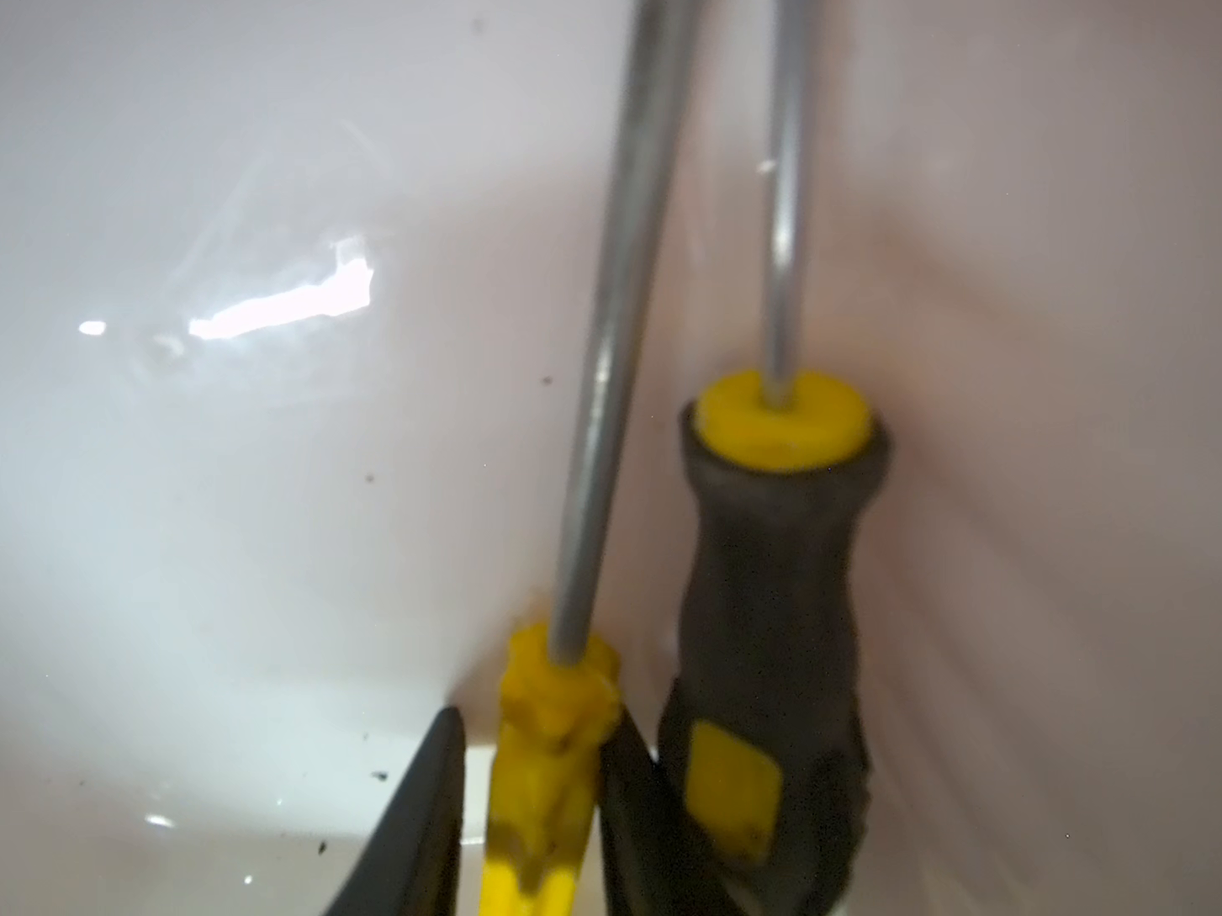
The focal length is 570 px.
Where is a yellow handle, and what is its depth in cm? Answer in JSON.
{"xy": [548, 748], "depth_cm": 8.0}
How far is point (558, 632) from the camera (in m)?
0.082
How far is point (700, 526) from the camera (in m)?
0.069
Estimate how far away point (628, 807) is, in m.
0.073
